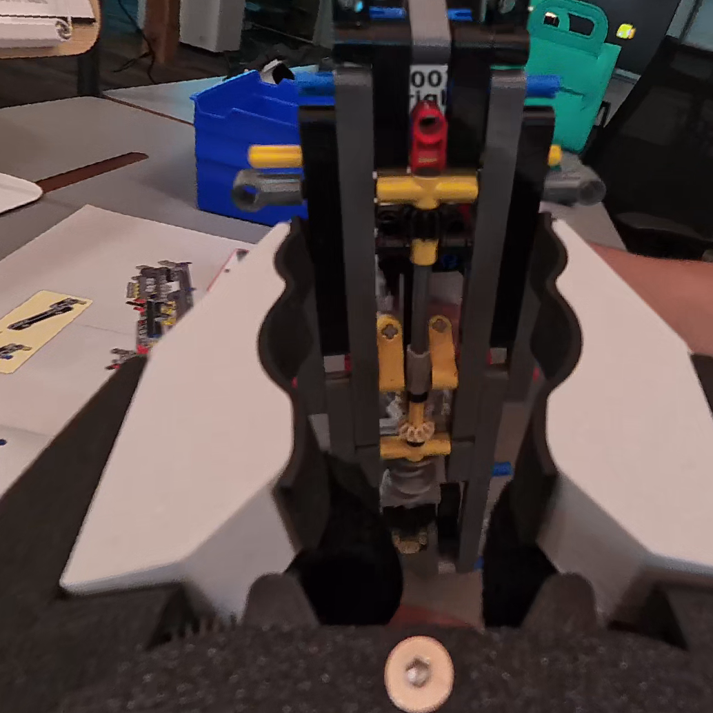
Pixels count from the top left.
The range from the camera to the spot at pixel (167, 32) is three thousand eight hundred forty-four millimetres.
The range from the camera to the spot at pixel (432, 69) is one hundred two millimetres.
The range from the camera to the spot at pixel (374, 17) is ninety-nine millimetres.
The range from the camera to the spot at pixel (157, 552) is seventy millimetres.
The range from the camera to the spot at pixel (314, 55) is four thousand one hundred ninety-five millimetres.
